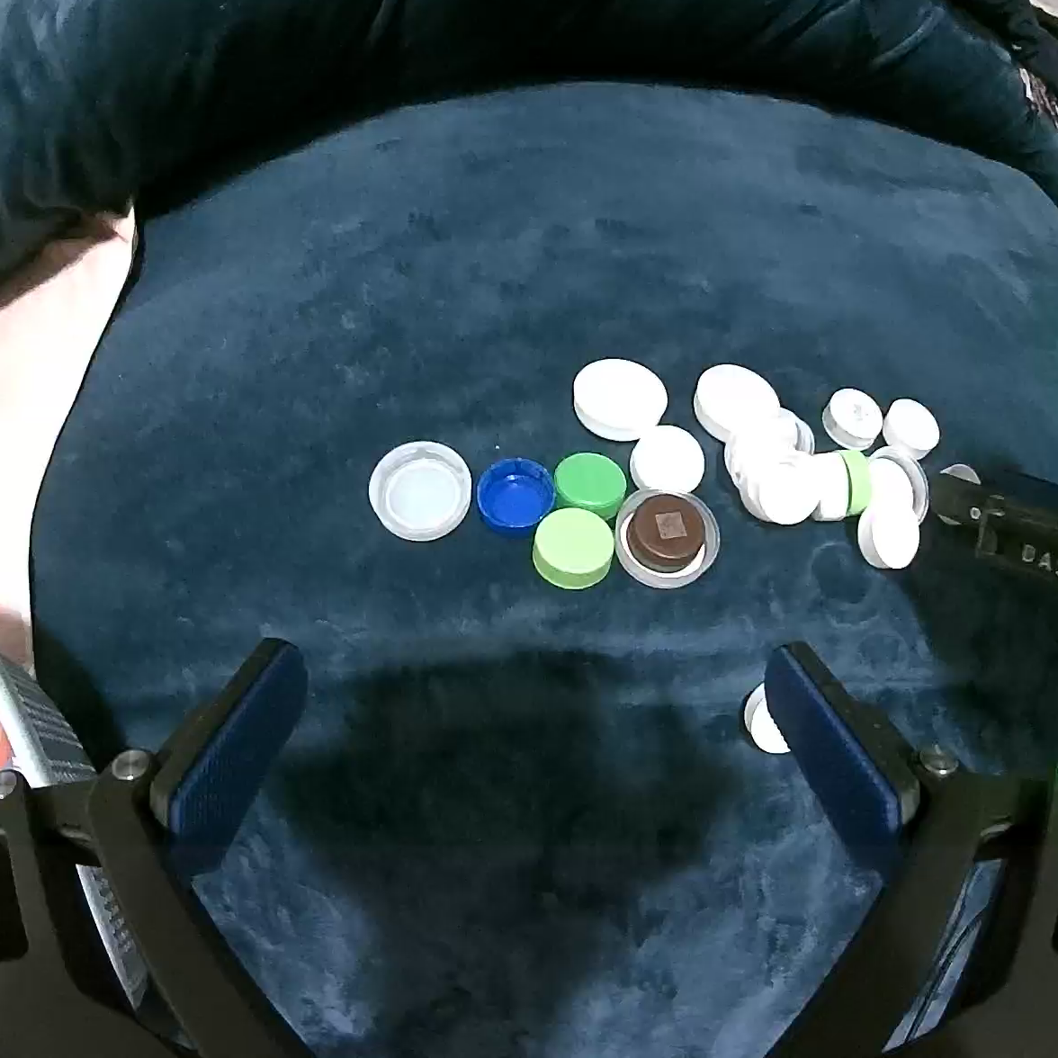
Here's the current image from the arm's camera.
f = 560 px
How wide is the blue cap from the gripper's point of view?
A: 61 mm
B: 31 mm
B: 31 mm
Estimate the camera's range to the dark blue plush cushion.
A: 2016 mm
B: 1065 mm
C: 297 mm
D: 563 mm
C: 297 mm
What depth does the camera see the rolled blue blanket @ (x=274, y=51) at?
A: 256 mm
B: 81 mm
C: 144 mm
A: 256 mm
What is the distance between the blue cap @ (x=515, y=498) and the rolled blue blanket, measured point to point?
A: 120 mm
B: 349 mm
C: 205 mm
B: 349 mm
